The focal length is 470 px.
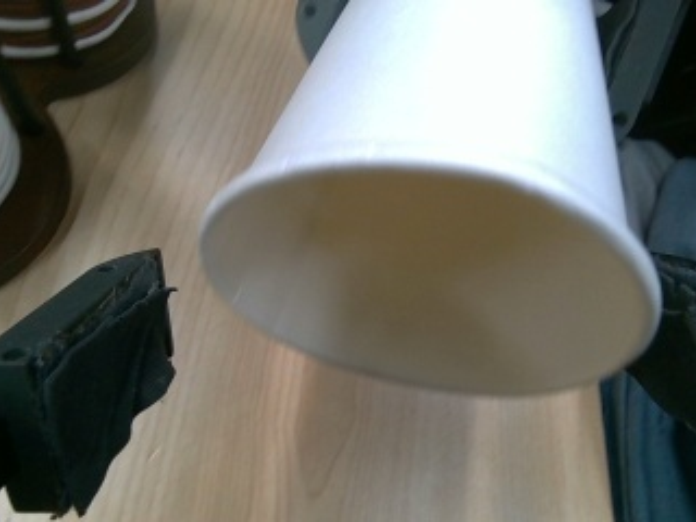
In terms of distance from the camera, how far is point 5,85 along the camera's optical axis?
160 millimetres

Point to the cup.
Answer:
(429,218)

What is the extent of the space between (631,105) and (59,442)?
123 millimetres

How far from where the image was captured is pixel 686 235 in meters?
0.219

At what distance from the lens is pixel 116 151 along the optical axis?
0.201 metres

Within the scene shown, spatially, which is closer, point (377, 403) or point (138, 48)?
point (377, 403)

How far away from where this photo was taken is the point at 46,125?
18.6 cm

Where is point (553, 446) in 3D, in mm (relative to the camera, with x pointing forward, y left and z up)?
(197, -86, -78)

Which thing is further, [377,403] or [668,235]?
[668,235]

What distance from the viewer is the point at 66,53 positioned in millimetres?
191

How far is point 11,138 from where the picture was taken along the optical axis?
16.9 centimetres

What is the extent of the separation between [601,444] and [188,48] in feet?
0.877

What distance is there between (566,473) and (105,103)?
255mm

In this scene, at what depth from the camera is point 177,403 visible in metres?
0.167

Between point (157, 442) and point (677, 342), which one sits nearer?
point (677, 342)

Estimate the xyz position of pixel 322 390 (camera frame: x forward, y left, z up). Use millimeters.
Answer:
(182, 10, -50)

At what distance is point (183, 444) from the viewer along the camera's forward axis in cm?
16.2

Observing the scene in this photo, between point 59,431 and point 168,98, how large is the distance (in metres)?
0.192
